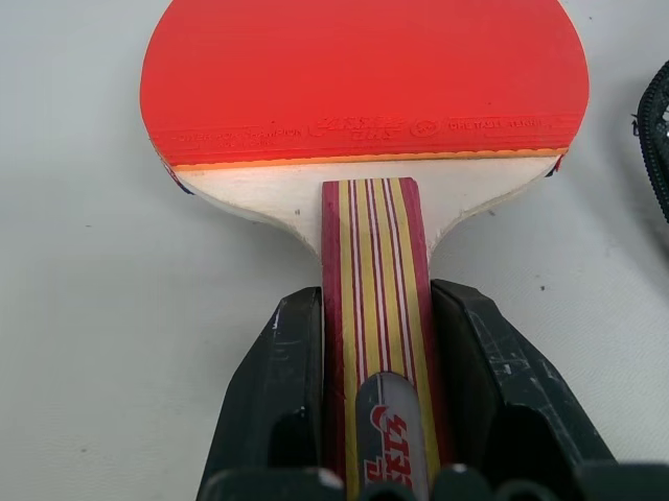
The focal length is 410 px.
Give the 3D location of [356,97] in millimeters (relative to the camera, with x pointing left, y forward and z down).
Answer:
(-7, 124, -47)

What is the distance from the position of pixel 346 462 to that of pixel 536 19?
146 mm

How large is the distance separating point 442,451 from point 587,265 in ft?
0.305

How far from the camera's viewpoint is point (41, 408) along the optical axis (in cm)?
11.5

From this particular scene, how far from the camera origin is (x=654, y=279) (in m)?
0.133

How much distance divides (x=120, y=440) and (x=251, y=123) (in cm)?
9.7

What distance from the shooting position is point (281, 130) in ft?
0.393

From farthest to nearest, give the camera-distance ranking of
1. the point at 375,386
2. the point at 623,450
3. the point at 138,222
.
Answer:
the point at 138,222 > the point at 623,450 > the point at 375,386

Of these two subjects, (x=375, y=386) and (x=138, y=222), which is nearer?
(x=375, y=386)

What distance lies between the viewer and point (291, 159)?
0.117 metres

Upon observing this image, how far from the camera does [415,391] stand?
0.078m

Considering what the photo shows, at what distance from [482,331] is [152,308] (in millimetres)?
100

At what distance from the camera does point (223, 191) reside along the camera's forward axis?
0.378 ft

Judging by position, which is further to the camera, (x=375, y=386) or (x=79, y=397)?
(x=79, y=397)

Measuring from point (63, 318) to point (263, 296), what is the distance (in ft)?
0.211

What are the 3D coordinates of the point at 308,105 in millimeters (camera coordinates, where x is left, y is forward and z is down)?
(8, 123, -44)

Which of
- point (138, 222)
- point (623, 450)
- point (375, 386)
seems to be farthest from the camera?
point (138, 222)

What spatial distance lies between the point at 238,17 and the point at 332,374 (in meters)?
0.116

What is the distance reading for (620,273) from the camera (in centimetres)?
13.4

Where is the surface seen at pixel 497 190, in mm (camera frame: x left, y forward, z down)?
(-46, 116, -18)

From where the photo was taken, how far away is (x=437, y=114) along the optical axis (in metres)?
0.123

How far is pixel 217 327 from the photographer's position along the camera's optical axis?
4.86 inches

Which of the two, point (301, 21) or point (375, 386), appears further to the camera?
point (301, 21)
